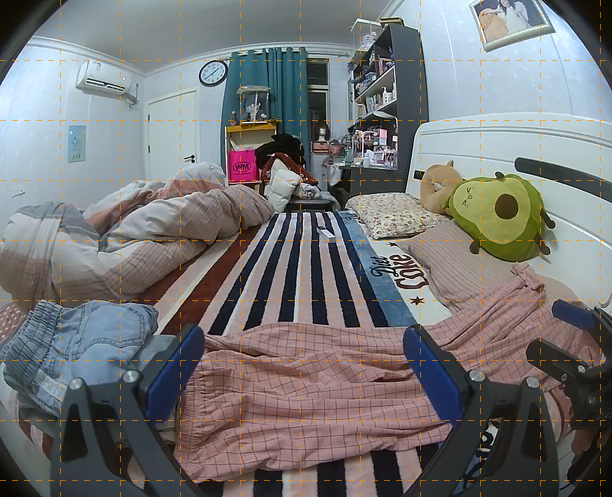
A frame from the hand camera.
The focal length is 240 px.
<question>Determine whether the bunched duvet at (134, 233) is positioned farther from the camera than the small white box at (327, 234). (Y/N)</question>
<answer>N.</answer>
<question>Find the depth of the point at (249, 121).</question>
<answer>96.8 inches.</answer>
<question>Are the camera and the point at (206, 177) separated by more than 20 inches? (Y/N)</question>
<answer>Y.</answer>
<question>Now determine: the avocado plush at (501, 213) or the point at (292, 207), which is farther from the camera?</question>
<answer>The point at (292, 207).</answer>
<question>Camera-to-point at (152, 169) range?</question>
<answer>109.5 inches.</answer>
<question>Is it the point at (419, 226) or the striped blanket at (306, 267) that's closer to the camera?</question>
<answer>The striped blanket at (306, 267).</answer>
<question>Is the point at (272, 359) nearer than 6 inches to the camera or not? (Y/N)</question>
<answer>N.</answer>
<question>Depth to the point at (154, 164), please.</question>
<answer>108.6 inches.</answer>
